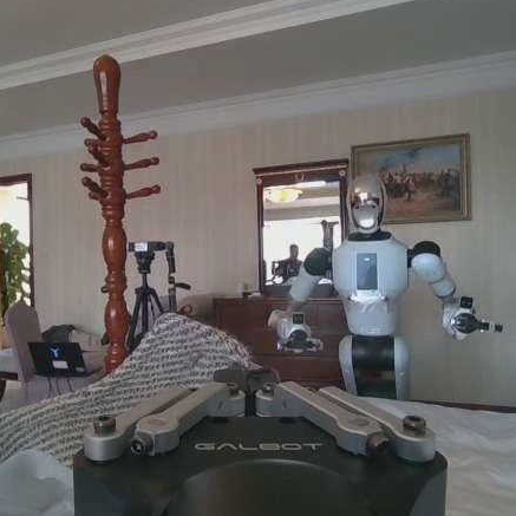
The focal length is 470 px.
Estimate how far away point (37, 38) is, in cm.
295.9
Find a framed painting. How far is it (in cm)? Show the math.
Position in the image: (423, 172)
Edges: (409, 141), (415, 222)
Span in pixels = √((415 - 409)² + (222 - 141)²) = 81 px
Physical span ≈ 59.1 cm
Depth = focal length × physical span / span in pixels = 470 × 59.1 / 81 = 342.9 cm
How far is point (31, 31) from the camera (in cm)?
287.5
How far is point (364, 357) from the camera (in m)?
1.84
